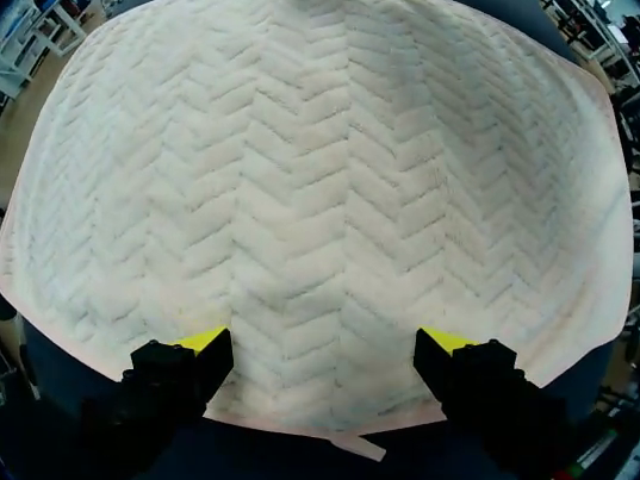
Q: Pixel (x=398, y=369): more than 5.4 cm from the lens or not?
A: yes
Q: Checking: how far is pixel (x=377, y=256) from my camera right now in centimeters? Roughly is fine. Leave out the unit.
A: 11
Q: Is pixel (x=459, y=47) or is pixel (x=125, y=326) the farther one from the camera?
A: pixel (x=459, y=47)
Q: Along the viewing direction, how far away is pixel (x=267, y=226) in centimeters? Roughly is fine. Leave out the unit.
A: 11
Q: How far apart are pixel (x=377, y=256) and pixel (x=125, y=326) in real space, point to point in centimeters? Roughly is fine. Leave out the unit.
A: 14
Q: Along the viewing direction, how far away is pixel (x=498, y=114) in centimeters? Roughly is fine. Leave out the unit.
A: 12
Q: What's the depth of pixel (x=281, y=261) in this frame in centimeters? Roughly is fine. Leave out the unit.
A: 11
